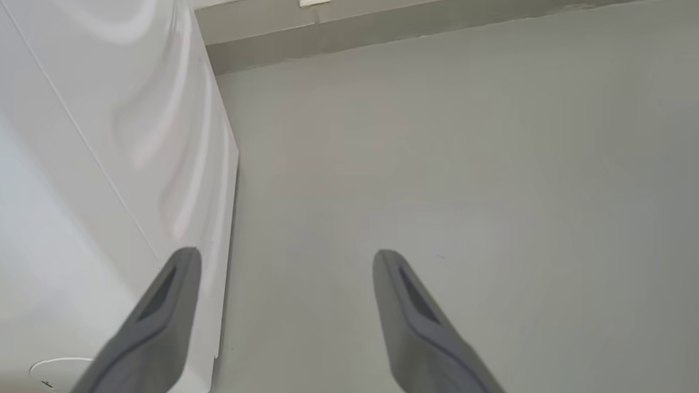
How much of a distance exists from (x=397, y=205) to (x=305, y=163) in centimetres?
18.8

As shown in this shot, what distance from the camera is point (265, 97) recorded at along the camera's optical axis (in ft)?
3.055

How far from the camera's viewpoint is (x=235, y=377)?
0.473m

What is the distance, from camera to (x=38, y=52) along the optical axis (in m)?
0.236

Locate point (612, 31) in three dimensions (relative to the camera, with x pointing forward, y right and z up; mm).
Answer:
(971, 512, 324)

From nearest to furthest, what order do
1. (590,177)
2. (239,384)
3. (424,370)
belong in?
1. (424,370)
2. (239,384)
3. (590,177)

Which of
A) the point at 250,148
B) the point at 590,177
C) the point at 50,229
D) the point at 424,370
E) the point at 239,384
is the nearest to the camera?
the point at 424,370

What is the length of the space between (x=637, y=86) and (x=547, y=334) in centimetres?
53.4

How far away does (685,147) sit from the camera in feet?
2.285

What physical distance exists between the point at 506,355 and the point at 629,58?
675 mm

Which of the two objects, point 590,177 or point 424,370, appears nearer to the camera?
point 424,370

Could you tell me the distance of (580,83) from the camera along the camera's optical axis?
2.783ft

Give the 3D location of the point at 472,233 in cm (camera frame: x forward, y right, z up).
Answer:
(60.8, 15.8, -5.0)

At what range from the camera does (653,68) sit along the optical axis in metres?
0.858

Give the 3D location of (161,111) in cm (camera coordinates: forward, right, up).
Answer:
(42.4, -19.1, 8.7)

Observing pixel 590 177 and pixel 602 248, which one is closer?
pixel 602 248

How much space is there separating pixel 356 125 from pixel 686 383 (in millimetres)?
571

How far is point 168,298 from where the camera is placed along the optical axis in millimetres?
84

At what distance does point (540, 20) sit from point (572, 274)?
0.694 meters

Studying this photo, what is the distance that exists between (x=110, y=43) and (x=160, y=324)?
13.11 inches

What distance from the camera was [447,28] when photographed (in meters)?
1.043

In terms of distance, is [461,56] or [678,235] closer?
[678,235]

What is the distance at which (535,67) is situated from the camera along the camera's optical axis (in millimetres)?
902
